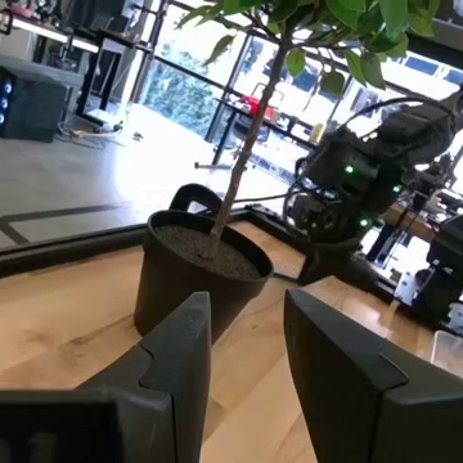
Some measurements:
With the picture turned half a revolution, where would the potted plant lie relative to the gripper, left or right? left
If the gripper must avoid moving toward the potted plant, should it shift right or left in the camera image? left
